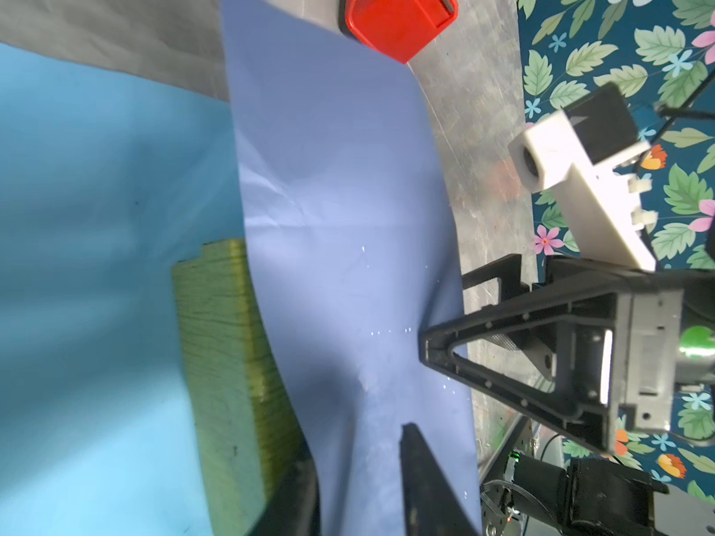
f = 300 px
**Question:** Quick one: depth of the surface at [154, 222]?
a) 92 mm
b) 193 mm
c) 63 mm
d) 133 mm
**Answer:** d

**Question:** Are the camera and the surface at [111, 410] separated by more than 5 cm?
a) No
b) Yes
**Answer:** b

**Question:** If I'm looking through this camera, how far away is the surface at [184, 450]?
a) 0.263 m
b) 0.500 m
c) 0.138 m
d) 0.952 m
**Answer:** c

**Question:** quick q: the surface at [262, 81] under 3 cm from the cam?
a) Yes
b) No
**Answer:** b

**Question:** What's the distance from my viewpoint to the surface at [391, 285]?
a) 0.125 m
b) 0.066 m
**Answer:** a

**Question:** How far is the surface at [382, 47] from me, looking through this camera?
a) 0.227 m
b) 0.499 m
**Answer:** a

